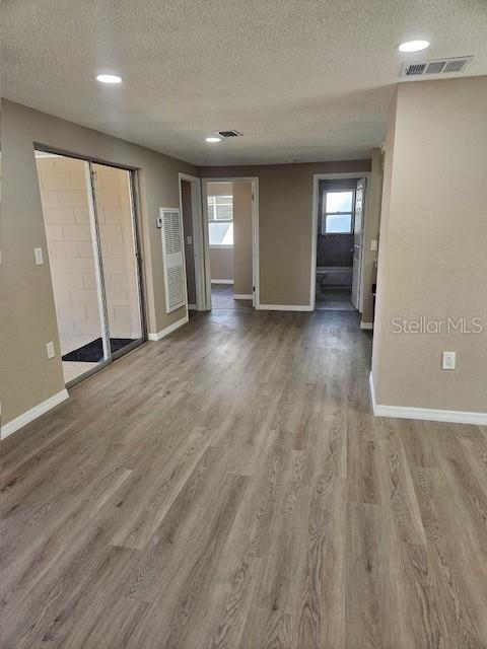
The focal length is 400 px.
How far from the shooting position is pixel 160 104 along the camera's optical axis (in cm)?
291

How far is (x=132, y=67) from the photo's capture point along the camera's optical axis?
2195 mm

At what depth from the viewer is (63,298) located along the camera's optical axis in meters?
4.89

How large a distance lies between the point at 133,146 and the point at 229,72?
2424mm

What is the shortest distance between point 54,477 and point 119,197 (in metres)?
3.32

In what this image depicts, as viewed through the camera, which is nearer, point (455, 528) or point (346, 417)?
point (455, 528)

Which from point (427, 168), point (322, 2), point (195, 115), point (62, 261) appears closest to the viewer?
point (322, 2)

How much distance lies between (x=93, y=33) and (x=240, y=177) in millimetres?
4691

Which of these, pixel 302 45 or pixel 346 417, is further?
pixel 346 417

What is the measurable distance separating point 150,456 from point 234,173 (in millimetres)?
4989

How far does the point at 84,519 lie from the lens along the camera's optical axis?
6.66ft

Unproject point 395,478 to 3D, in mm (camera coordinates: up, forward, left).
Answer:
(-892, 2334, -881)

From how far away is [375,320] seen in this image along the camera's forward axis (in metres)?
3.49

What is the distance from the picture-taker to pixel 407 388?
300 centimetres

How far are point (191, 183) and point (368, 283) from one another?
315 centimetres

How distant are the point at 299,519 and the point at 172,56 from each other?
244 centimetres

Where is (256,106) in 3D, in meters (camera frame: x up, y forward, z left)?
(1.62, 2.99, -0.09)

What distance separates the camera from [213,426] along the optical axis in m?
2.96

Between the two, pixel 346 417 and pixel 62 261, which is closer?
pixel 346 417

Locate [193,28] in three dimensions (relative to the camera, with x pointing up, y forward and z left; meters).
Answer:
(1.30, 1.77, 0.22)

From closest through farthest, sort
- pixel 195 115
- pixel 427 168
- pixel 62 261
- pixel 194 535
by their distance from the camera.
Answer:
pixel 194 535
pixel 427 168
pixel 195 115
pixel 62 261

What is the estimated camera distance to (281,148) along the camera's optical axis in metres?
4.80

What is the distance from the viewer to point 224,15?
5.45 ft
